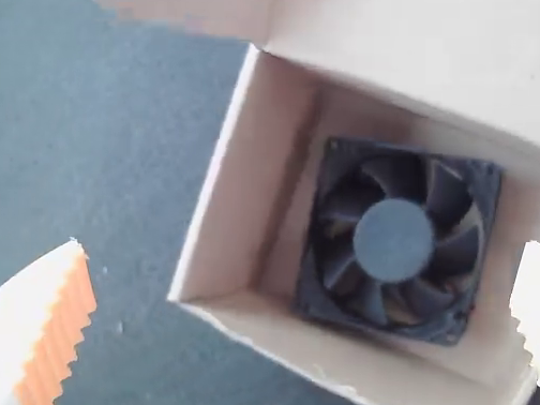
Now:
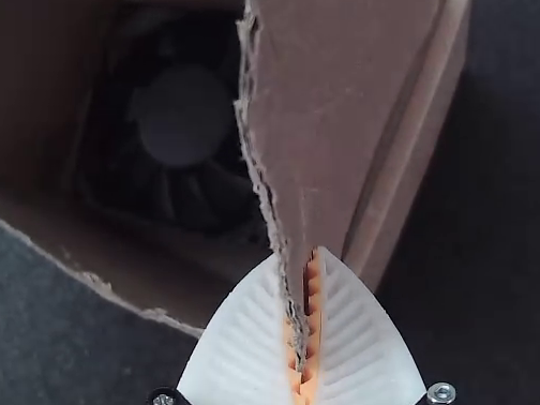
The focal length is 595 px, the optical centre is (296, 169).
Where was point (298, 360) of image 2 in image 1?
out of view
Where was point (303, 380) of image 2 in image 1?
out of view
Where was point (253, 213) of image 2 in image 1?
[428, 318]
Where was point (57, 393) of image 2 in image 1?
out of view
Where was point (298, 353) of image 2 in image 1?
out of view
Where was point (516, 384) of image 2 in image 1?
out of view
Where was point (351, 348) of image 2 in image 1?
out of view
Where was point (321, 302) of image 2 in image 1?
out of view
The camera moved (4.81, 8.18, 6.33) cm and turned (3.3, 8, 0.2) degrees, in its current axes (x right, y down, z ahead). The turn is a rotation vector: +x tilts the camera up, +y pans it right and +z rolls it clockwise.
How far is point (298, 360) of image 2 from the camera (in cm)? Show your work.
Match in image 1: out of view, so can't triangulate
Depth by eye ≈ 11.5 cm
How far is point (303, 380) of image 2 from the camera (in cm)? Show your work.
Match in image 1: out of view, so can't triangulate
Depth by eye ≈ 11.1 cm
